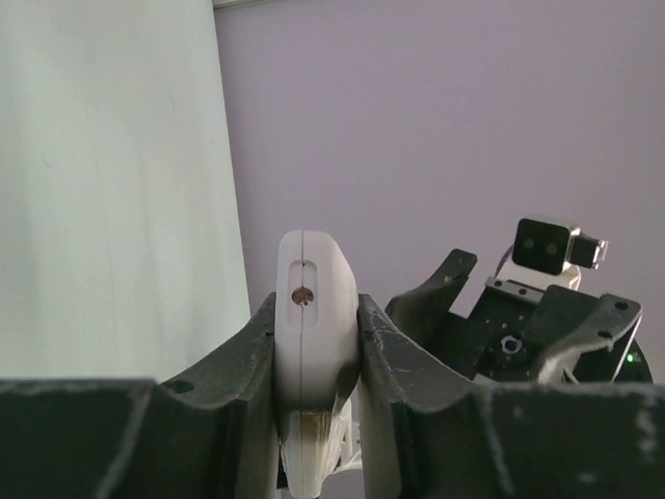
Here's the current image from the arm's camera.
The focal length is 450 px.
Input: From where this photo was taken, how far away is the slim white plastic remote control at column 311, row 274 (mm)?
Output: Roughly 111 millimetres.
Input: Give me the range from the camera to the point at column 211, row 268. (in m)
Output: Roughly 0.659 metres.
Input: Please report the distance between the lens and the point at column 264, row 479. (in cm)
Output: Roughly 9.0 centimetres.
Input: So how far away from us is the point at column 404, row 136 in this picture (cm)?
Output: Roughly 86.2 centimetres.
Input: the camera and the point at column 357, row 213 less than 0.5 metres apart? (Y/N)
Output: N.
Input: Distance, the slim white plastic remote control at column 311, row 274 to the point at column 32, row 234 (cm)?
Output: Roughly 28.8 centimetres.
